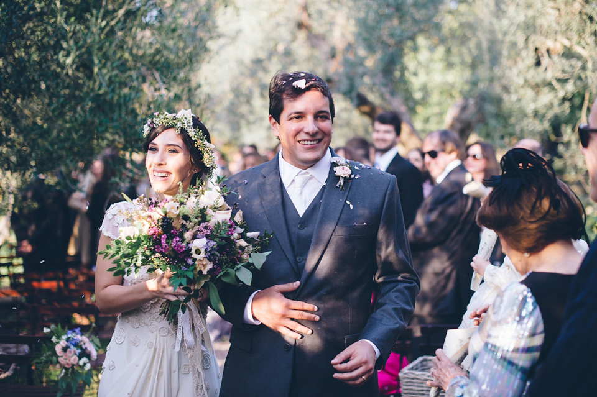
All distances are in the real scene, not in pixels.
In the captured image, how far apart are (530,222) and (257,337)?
1.49m

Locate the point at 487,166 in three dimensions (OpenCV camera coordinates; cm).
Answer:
(218, -37, 579)

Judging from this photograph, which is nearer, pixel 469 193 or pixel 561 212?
pixel 561 212

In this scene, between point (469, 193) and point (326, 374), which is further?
point (469, 193)

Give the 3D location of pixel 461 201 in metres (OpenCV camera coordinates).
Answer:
(1.84, 0.04, 5.68)

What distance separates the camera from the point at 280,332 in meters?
2.61

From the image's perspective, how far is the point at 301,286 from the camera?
8.66 feet

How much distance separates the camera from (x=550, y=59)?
9.46m

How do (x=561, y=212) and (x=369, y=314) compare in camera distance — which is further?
(x=369, y=314)

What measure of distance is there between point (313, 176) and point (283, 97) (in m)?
0.48

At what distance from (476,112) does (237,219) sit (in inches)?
446

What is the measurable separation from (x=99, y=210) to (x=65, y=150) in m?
2.85

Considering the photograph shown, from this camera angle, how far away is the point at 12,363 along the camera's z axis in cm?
382

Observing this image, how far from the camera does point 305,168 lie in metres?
2.92

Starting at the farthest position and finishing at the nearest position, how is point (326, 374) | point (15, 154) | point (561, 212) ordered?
point (15, 154)
point (326, 374)
point (561, 212)

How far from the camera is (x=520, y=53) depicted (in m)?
10.3

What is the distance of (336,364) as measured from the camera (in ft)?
8.04

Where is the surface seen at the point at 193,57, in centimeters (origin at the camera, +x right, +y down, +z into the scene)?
(-134, -180, 641)

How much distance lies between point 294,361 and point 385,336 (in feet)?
1.59

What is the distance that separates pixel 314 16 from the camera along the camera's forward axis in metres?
13.3

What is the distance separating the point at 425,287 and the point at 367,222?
331 cm

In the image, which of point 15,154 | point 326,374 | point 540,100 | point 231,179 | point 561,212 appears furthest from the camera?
point 540,100

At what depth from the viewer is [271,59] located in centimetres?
1405
